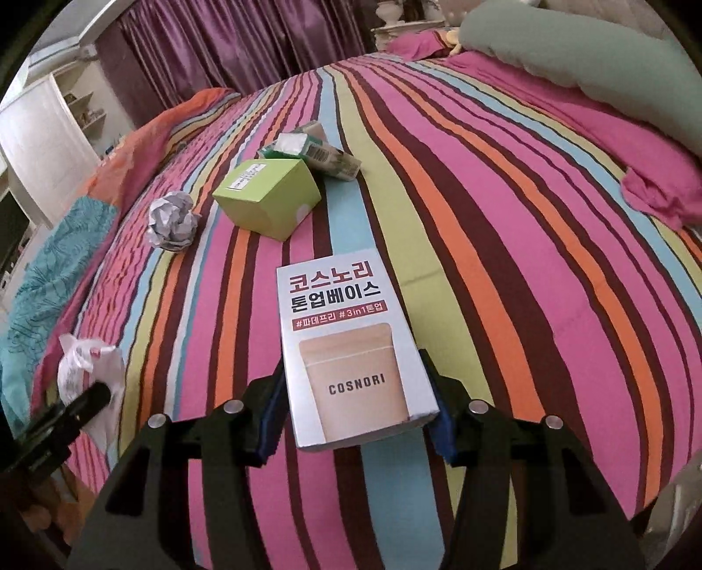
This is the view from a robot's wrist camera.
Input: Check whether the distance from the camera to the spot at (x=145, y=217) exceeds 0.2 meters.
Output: Yes
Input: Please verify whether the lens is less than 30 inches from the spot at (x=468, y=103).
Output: Yes
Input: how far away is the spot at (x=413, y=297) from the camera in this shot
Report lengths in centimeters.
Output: From the viewpoint of this photo, the spot at (x=413, y=297) is 15.8 centimeters away.
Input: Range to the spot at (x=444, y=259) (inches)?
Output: Looking through the camera, the spot at (x=444, y=259) is about 6.6 inches away.
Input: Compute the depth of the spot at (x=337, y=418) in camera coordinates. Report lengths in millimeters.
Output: In this image, the depth of the spot at (x=337, y=418) is roughly 77 millimeters.
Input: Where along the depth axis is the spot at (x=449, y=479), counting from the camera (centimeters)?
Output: The distance from the camera to the spot at (x=449, y=479) is 9.6 centimeters.
